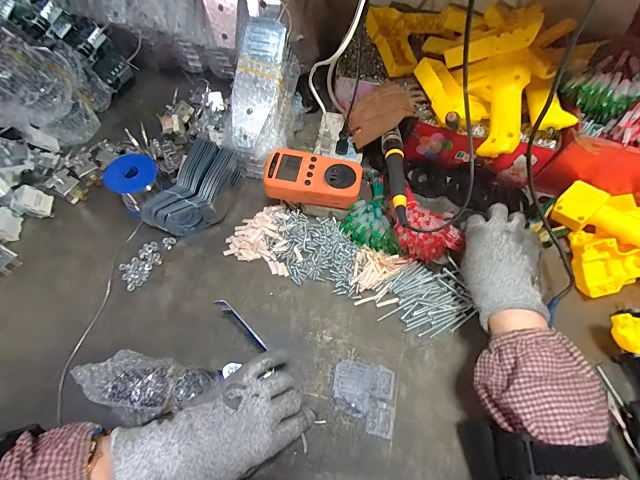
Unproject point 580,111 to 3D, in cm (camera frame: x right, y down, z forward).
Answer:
(36.1, -17.8, 44.9)

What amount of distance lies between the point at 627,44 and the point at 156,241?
0.655 metres

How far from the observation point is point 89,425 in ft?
0.904

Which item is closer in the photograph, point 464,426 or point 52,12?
point 464,426

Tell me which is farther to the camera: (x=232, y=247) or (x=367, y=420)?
(x=232, y=247)

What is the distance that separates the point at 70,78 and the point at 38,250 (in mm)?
261

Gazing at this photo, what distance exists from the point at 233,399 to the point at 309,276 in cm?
18.1

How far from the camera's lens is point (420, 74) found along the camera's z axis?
1.539 ft

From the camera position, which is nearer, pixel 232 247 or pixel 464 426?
pixel 464 426

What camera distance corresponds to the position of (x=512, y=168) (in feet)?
1.590

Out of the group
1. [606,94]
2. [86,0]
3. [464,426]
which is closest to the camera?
[464,426]

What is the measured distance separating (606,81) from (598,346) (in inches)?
13.19

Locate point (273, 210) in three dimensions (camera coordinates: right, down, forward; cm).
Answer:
(-6.7, -4.3, 46.7)

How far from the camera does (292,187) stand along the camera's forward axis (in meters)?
0.422

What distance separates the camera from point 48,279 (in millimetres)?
409

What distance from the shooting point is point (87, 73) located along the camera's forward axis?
50.3 cm

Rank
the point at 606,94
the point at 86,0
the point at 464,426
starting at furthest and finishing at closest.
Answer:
the point at 86,0
the point at 606,94
the point at 464,426

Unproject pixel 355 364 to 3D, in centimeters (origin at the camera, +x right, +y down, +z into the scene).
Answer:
(4.2, 14.8, 38.4)

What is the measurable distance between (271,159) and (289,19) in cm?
19.4

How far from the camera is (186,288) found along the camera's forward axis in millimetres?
417

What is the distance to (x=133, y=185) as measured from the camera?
1.374ft

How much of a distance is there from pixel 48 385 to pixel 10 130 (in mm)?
368

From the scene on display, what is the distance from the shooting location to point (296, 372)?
1.234ft
